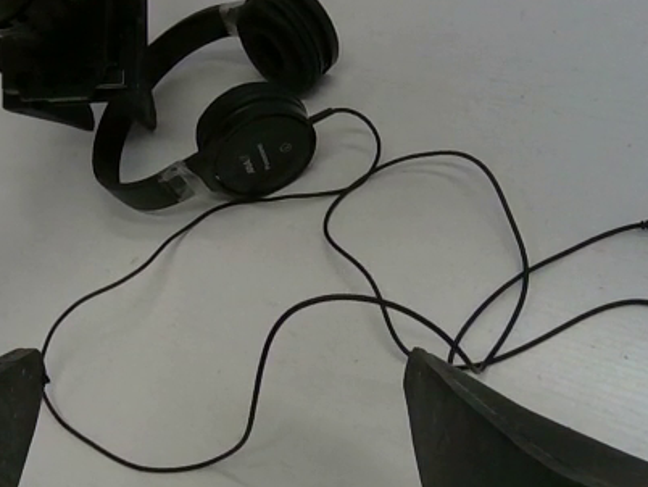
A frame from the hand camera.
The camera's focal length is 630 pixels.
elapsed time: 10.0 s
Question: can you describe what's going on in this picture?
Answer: a pair of black over-ear headphones is lying on a plain, light-coloured surface, with a long black cable looping and crossing over itself. two dark gripper fingers poke in from the bottom edge, and another dark object sticks into the top left corner.

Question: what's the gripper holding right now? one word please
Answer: nothing

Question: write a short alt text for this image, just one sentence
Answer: black wired headphones with a loosely looped cable on a pale surface, seen from above a gripper.

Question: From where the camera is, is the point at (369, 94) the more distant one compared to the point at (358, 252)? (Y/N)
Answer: Y

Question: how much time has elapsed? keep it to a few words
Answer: 10.0 s

